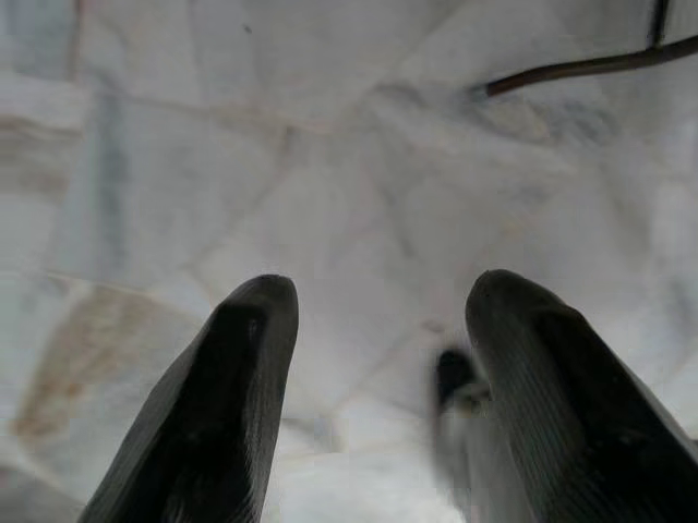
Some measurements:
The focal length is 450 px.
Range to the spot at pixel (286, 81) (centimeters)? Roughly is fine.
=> 81 centimeters
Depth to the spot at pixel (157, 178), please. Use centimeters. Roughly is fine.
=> 79 centimeters
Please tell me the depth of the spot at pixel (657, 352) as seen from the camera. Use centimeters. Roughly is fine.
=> 66 centimeters
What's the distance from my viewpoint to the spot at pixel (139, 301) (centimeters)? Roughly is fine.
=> 75 centimeters
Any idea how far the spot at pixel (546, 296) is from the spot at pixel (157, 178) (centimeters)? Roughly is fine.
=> 82 centimeters
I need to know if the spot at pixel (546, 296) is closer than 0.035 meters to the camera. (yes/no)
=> no
